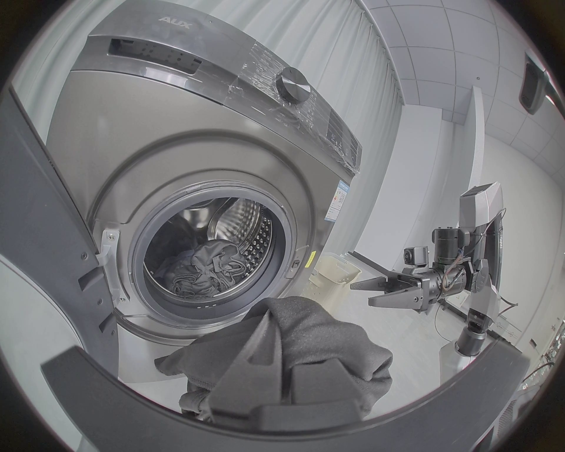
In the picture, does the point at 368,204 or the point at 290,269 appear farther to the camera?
the point at 368,204

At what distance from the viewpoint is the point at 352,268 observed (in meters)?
0.917

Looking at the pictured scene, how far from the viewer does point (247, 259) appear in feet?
1.556

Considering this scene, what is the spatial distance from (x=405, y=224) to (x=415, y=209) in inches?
11.19

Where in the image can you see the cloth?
(317, 341)

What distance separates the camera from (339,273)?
0.973m

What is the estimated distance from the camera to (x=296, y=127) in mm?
225

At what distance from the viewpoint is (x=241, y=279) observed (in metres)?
0.458

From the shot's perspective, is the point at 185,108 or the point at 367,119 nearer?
the point at 185,108

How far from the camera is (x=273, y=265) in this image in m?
0.395

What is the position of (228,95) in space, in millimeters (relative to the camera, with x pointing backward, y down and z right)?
(-148, -161, -67)

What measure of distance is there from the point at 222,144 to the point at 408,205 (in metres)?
2.607

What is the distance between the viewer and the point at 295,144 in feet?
0.790

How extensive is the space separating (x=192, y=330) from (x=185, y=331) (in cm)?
1.5

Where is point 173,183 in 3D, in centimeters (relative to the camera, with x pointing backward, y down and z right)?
(-16.8, -5.4, -14.0)

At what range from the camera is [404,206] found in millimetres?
1918

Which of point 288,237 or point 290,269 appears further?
point 290,269

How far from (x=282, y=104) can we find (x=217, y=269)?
45.1 centimetres
